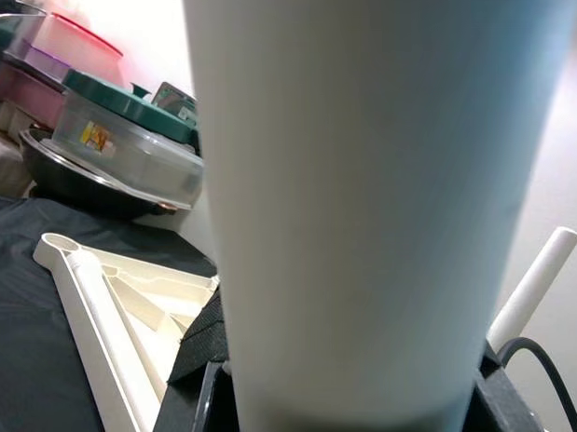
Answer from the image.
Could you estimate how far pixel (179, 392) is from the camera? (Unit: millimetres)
I'd say 69mm.
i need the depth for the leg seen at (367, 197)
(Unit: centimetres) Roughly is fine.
It's roughly 5cm from the lens.
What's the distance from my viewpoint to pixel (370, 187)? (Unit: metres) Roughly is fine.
The depth is 0.05m.
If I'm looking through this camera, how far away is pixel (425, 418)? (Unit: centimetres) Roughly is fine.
Close to 7cm.
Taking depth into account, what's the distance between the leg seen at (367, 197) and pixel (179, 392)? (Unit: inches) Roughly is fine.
Best guess: 2in.
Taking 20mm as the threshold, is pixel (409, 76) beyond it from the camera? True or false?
true
